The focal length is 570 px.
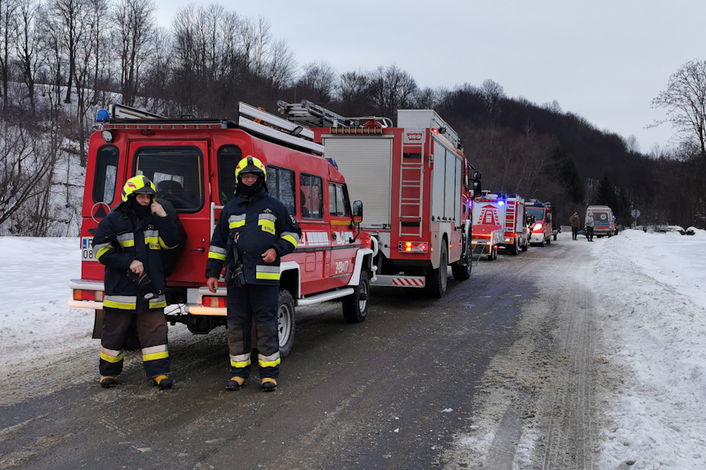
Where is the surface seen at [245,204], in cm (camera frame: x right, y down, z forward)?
(-98, -28, 520)

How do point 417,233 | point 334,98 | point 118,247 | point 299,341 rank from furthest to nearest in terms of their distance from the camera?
point 334,98, point 417,233, point 299,341, point 118,247

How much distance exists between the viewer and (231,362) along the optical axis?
5293 mm

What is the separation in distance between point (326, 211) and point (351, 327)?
1.86m

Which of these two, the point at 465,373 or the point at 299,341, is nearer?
the point at 465,373

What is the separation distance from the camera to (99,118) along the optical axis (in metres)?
5.90

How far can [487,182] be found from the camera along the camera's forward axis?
5653cm

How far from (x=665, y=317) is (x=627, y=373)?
2.73 m

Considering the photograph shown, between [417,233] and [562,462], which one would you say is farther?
[417,233]

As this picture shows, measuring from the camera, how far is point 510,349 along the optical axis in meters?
7.00

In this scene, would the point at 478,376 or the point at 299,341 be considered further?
the point at 299,341

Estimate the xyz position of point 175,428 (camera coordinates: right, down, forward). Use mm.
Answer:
(-1320, 1442, 4219)

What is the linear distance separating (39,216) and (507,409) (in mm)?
20909

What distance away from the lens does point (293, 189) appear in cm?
655

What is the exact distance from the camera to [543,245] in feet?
109

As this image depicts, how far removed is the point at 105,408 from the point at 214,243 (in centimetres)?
163

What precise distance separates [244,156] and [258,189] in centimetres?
58

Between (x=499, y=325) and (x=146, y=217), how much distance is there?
554 cm

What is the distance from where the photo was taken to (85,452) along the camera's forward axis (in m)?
3.78

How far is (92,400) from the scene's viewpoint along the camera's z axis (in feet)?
15.7

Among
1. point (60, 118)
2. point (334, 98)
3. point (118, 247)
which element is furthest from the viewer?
point (334, 98)

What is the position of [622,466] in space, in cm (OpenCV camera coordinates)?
(175, 150, 368)

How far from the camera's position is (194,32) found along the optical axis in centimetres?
5072
